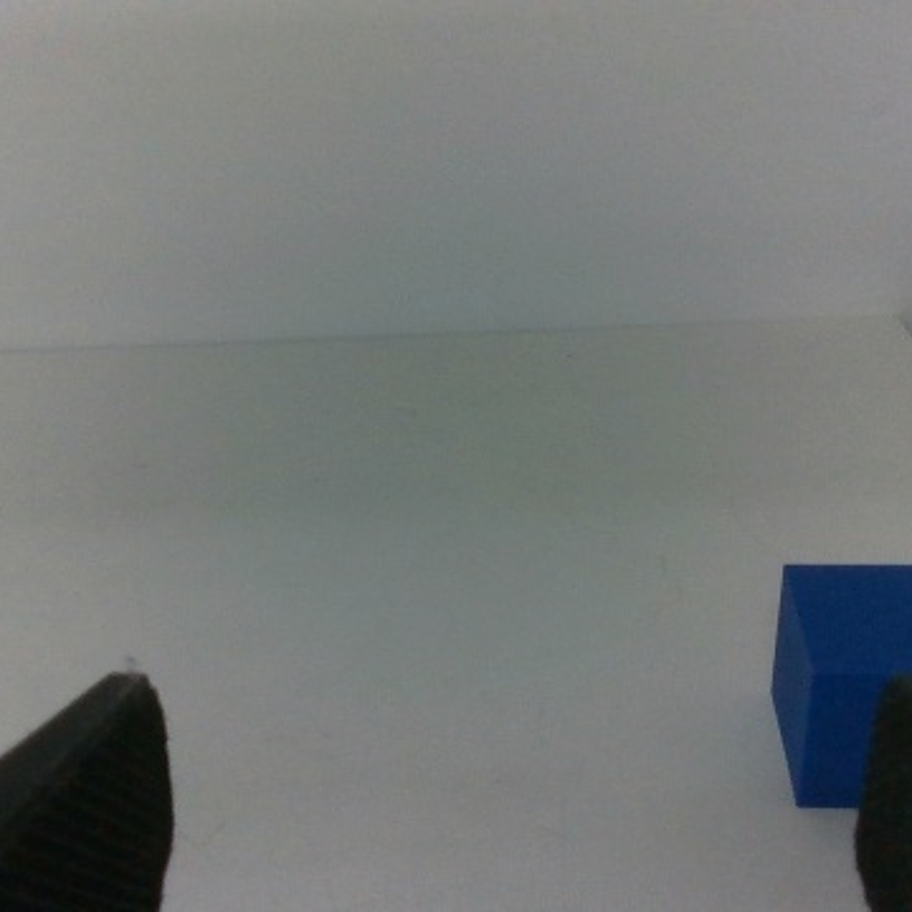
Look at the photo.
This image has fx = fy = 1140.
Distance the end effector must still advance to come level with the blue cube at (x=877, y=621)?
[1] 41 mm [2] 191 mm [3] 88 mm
2
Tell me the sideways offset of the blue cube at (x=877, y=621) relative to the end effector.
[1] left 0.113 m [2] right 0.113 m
2
